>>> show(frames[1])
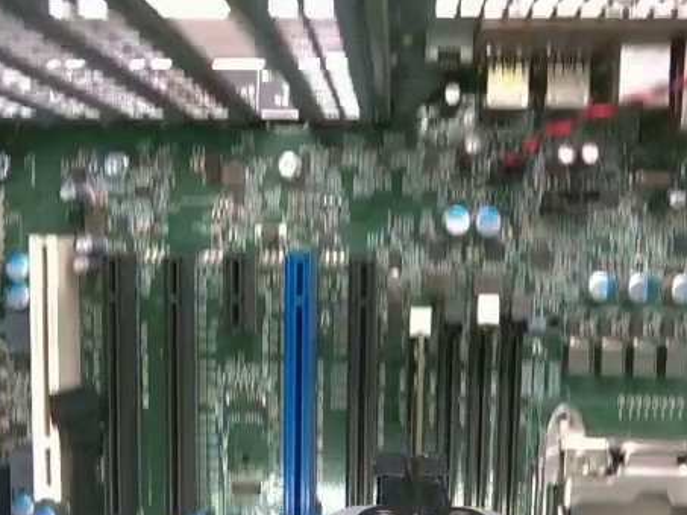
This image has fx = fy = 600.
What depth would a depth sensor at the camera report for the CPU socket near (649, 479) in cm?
18.5 cm
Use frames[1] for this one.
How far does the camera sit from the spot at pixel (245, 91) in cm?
16.6 cm
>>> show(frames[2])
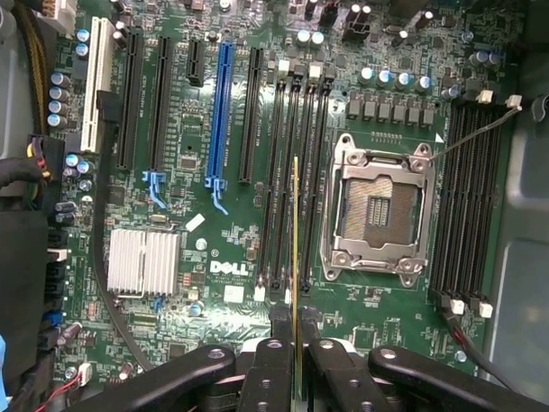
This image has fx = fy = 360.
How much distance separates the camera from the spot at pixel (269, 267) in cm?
24.7 cm
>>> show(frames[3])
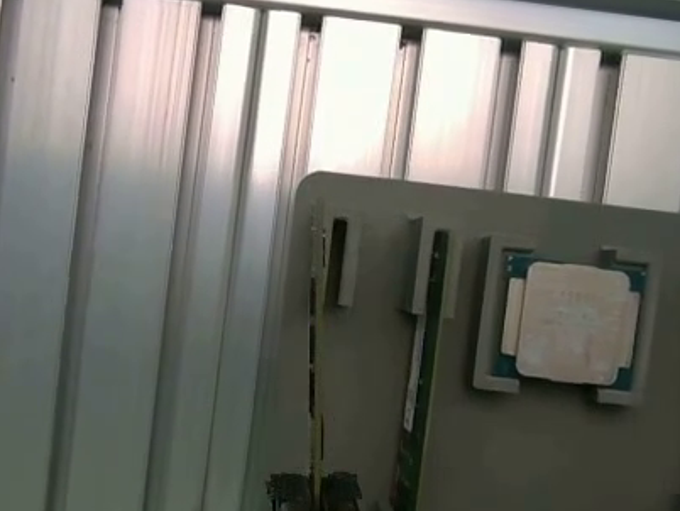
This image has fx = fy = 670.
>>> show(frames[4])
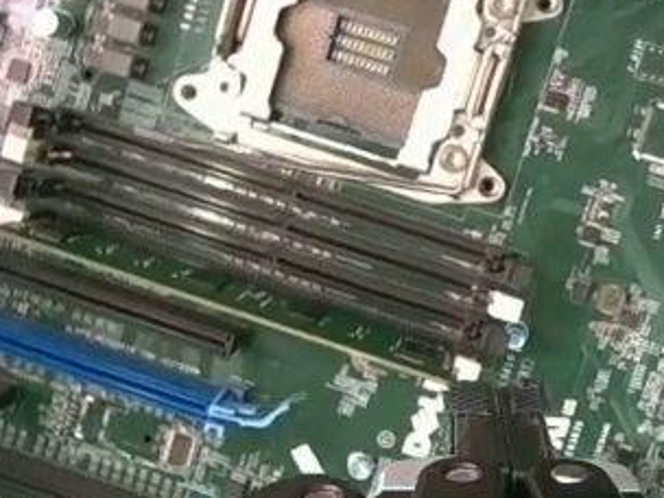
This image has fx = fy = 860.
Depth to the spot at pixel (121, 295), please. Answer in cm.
26.9 cm
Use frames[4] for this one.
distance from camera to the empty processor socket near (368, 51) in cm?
25.1 cm
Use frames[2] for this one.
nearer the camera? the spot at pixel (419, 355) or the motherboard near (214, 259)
the spot at pixel (419, 355)
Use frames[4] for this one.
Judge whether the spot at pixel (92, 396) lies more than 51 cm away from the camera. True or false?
false
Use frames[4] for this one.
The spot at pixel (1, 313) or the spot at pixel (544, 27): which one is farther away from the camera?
the spot at pixel (1, 313)
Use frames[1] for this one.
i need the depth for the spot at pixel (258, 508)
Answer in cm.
20.3 cm
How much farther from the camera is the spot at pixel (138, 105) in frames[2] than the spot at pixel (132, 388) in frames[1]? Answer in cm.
3.7 cm
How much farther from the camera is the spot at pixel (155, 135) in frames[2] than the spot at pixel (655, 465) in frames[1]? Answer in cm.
5.2 cm
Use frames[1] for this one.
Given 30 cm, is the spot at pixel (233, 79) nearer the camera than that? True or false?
true
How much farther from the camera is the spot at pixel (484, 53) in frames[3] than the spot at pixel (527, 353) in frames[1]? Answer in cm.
8.1 cm
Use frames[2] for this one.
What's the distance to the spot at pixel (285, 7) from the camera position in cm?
24.5 cm
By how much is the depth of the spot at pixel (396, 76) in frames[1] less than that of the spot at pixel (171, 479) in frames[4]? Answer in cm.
9.8 cm
